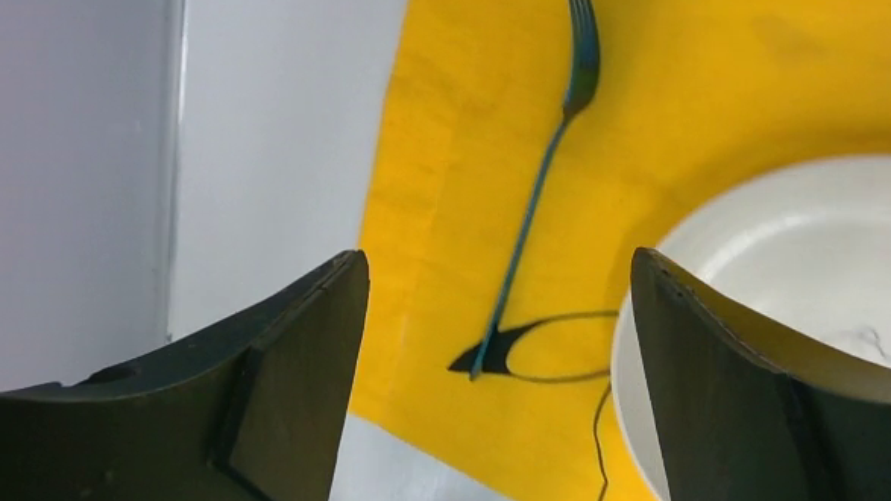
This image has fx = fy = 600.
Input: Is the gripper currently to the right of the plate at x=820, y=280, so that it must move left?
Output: No.
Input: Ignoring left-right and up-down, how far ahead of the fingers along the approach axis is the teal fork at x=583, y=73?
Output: 0.132 meters.
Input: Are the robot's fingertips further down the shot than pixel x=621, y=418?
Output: No.
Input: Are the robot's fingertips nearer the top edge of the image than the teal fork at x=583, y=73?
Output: No.
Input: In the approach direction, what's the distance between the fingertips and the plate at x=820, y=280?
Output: 0.047 meters.
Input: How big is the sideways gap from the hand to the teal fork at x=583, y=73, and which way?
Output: Right by 0.038 meters.
